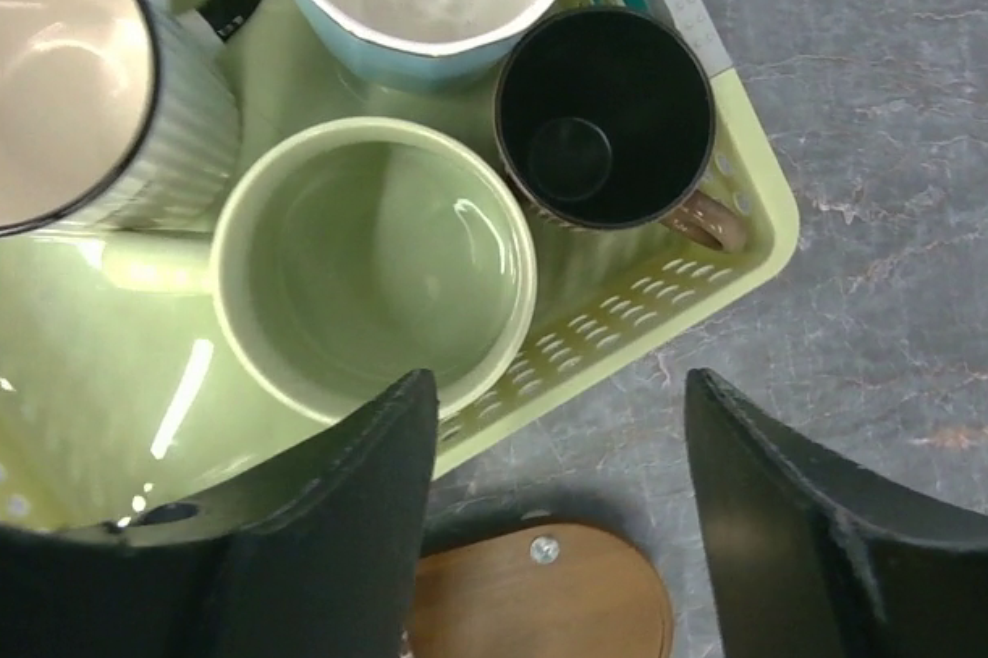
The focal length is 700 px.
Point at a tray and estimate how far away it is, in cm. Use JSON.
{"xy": [78, 406], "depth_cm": 26.6}
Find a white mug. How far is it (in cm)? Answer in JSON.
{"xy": [63, 107], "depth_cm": 18.2}
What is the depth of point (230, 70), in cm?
26.3
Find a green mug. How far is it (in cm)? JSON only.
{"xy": [363, 267], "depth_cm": 27.9}
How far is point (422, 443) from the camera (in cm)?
13.1
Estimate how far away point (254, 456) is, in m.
0.278
